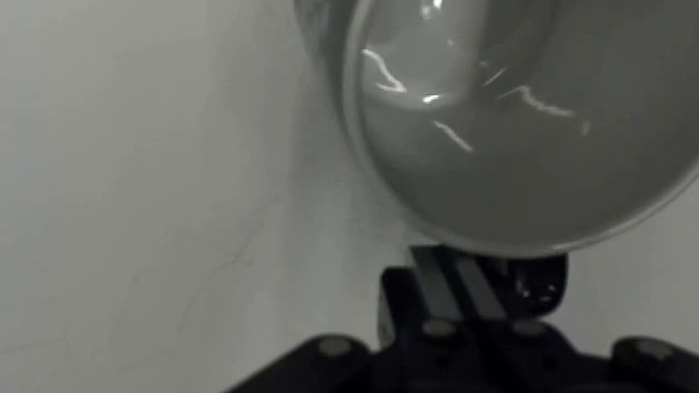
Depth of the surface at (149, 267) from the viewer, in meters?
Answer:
It's roughly 0.260 m from the lens.
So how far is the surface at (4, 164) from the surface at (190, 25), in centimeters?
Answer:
roughly 7.7 cm
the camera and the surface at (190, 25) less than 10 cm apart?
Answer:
No
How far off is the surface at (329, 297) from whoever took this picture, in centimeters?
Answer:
27.7 cm, roughly.
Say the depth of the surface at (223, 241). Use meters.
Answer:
The surface at (223, 241) sits about 0.260 m away.
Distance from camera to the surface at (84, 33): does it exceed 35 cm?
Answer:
No
